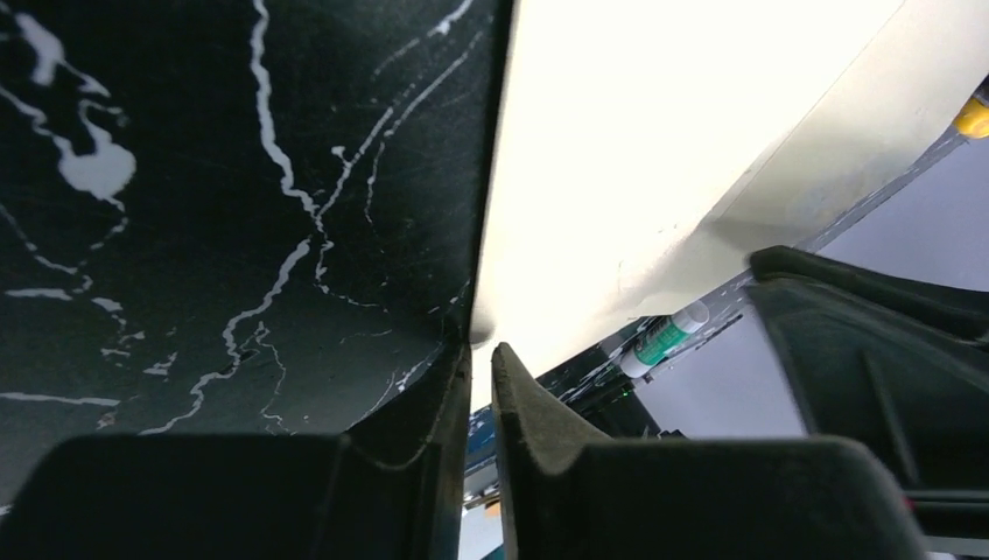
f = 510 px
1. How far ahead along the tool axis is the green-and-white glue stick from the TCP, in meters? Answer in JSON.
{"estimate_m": 0.103}
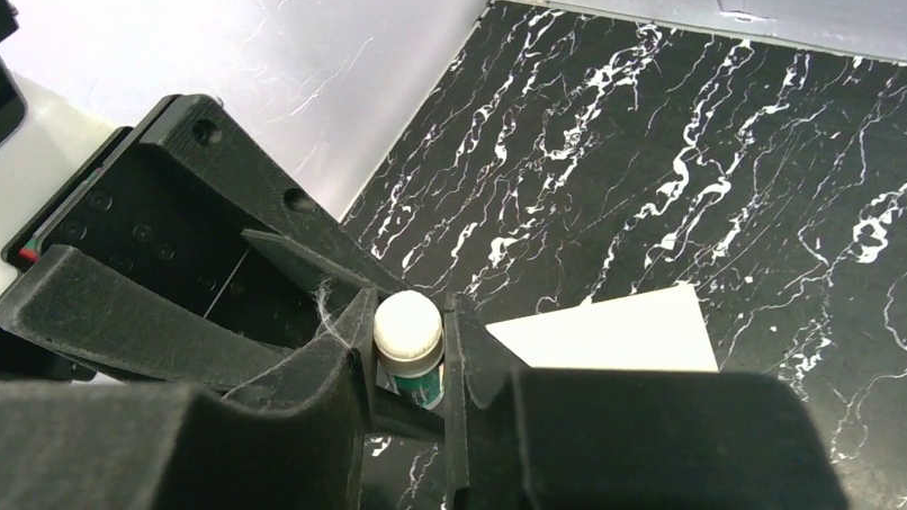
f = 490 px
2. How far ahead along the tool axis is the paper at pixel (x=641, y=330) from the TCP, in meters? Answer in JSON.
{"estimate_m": 0.159}
